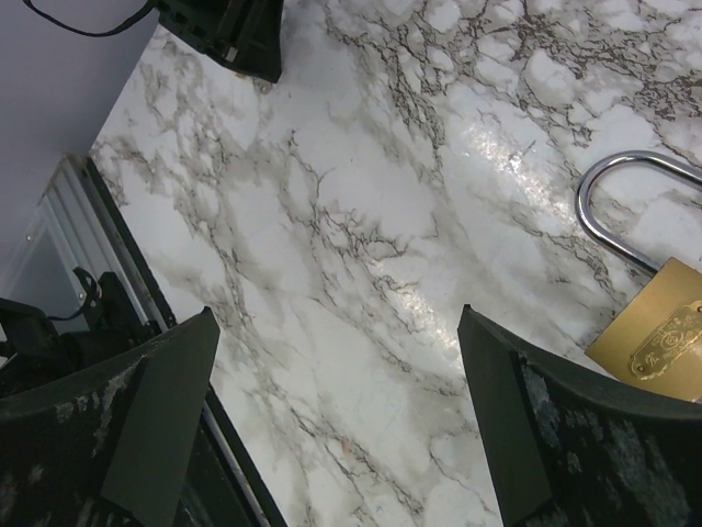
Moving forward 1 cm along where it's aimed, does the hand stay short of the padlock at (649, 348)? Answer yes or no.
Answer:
Yes
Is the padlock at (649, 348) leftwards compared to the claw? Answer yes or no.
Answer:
No
